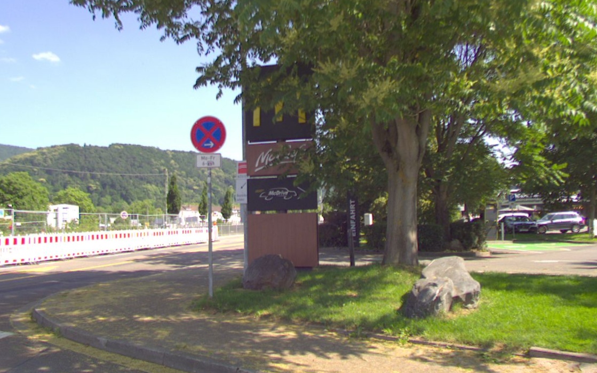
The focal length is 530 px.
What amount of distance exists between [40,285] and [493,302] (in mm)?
10314

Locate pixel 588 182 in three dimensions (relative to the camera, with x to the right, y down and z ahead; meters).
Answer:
(16.80, -0.18, 33.25)

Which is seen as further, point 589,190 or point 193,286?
point 589,190

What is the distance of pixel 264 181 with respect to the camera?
11.1 metres

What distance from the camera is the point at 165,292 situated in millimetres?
9481

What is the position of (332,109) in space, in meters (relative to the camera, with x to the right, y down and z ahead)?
(0.64, -1.46, 10.65)

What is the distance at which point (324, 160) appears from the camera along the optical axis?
9837mm

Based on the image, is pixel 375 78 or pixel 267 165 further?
pixel 267 165

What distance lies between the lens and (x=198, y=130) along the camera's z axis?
8.40 m

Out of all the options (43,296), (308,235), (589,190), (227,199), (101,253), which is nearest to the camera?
(43,296)

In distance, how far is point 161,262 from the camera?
20235 millimetres

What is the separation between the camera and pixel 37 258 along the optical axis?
18.9m

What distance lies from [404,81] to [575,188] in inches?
1185

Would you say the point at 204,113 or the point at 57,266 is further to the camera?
the point at 57,266

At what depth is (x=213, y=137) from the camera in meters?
8.39

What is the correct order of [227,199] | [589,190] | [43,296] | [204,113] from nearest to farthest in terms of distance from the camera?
[204,113], [43,296], [589,190], [227,199]

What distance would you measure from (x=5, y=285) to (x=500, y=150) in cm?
1964

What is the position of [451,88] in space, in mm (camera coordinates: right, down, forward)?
(2097, -1311, 7758)

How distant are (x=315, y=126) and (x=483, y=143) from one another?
14278 millimetres

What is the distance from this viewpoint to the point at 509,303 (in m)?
6.93

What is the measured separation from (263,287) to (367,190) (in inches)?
555

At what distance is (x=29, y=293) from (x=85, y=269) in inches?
230

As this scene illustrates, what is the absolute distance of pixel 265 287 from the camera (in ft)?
28.4
